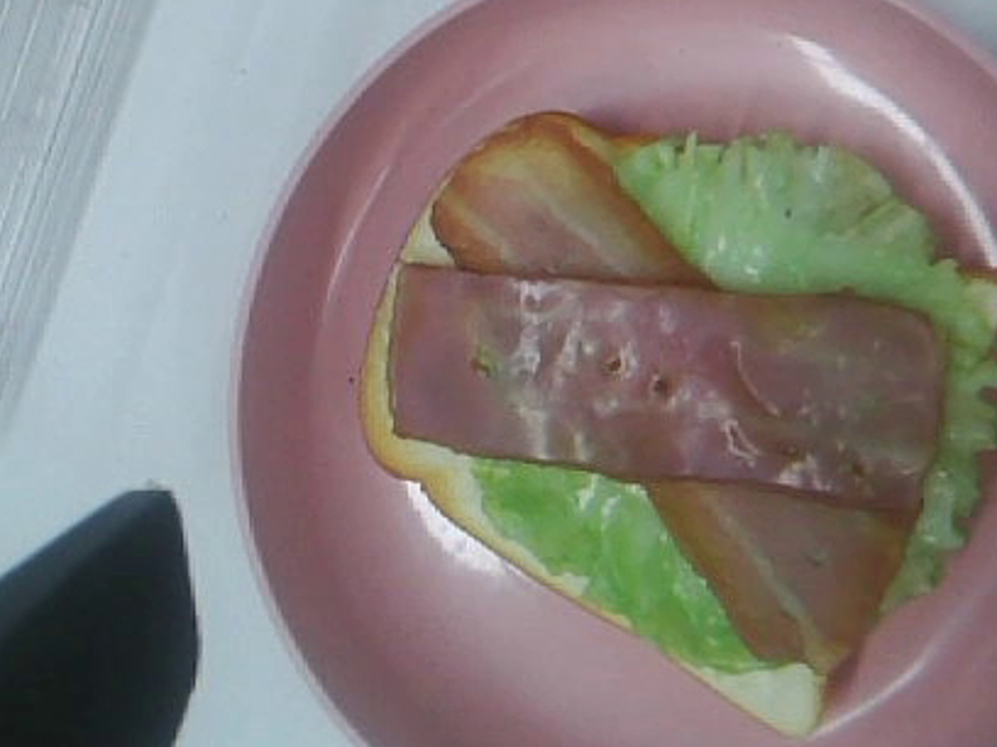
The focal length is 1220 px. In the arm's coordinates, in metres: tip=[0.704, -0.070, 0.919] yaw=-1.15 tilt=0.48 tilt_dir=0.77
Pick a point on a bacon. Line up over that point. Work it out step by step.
Bacon: pixel (802, 601)
Where the gripper would land: (722, 442)
Gap right in the picture ≈ 0.017 m
Gap up in the picture ≈ -0.033 m
Picture right, in the arm's axes = (cos(yaw), sin(yaw)) = (cos(-1.15), sin(-1.15)) = (0.408, -0.913)
Picture up, in the arm's axes = (-sin(yaw), cos(yaw)) = (0.913, 0.408)
Move = gap right × picture right + gap up × picture up = 0.017 × (0.408, -0.913) + (-0.033) × (0.913, 0.408) = (-0.023, -0.029) m
Goal = tip + move = (0.704, -0.070) + (-0.023, -0.029) = (0.681, -0.099) m
Distance to move = √((-0.023)² + (-0.029)²) = 0.037 m
Lined up before moving (within 0.02 m)? 0.037 ≥ 0.02, so no
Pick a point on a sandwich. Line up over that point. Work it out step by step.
Sandwich: pixel (687, 369)
Where the gripper would land: (722, 442)
Gap right in the picture ≈ -0.007 m
Gap up in the picture ≈ 0.015 m
Picture right, in the arm's axes = (cos(yaw), sin(yaw)) = (cos(-1.15), sin(-1.15)) = (0.408, -0.913)
Picture up, in the arm's axes = (-sin(yaw), cos(yaw)) = (0.913, 0.408)
Move = gap right × picture right + gap up × picture up = -0.007 × (0.408, -0.913) + 0.015 × (0.913, 0.408) = (0.011, 0.013) m
Goal = tip + move = (0.704, -0.070) + (0.011, 0.013) = (0.715, -0.057) m
Distance to move = √(0.011² + 0.013²) = 0.017 m
Lined up before moving (within 0.02 m)? 0.017 < 0.02, so yes
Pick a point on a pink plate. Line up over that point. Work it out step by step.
Pink plate: pixel (536, 721)
Where the gripper would land: (722, 442)
Gap right in the picture ≈ -0.044 m
Gap up in the picture ≈ -0.067 m
Picture right, in the arm's axes = (cos(yaw), sin(yaw)) = (cos(-1.15), sin(-1.15)) = (0.408, -0.913)
Picture up, in the arm's axes = (-sin(yaw), cos(yaw)) = (0.913, 0.408)
Move = gap right × picture right + gap up × picture up = -0.044 × (0.408, -0.913) + (-0.067) × (0.913, 0.408) = (-0.079, 0.013) m
Goal = tip + move = (0.704, -0.070) + (-0.079, 0.013) = (0.625, -0.057) m
Distance to move = √((-0.079)² + 0.013²) = 0.080 m
Lined up before moving (within 0.02 m)? 0.080 ≥ 0.02, so no
